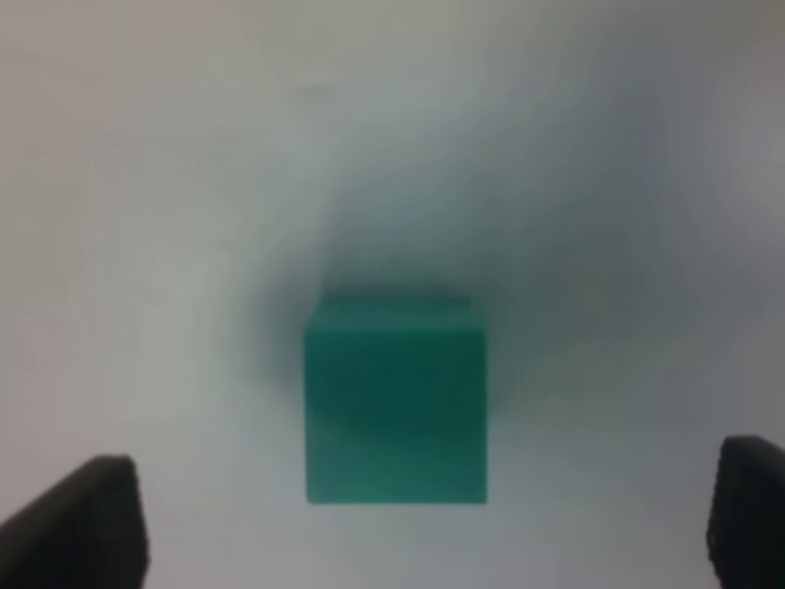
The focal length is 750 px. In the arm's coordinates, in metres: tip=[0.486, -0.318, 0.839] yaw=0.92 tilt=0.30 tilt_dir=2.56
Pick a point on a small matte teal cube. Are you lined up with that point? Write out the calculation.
Small matte teal cube: at (395, 406)
Where the gripper would land: (405, 428)
Gap right in the image ≈ -0.002 m
Gap up in the image ≈ 0.005 m
Image right, in the arm's axes = (cos(yaw), sin(yaw)) = (cos(0.92), sin(0.92)) = (0.606, 0.796)
Image up, in the arm's axes = (-sin(yaw), cos(yaw)) = (-0.796, 0.606)
Move = gap right × image right + gap up × image up = -0.002 × (0.606, 0.796) + 0.005 × (-0.796, 0.606) = (-0.005, 0.001) m
Target = tip + move = (0.486, -0.318) + (-0.005, 0.001) = (0.481, -0.317) m
Length of the move = √((-0.005)² + 0.001²) = 0.005 m
Lined up (within 0.02 m)? 0.005 < 0.02, so yes
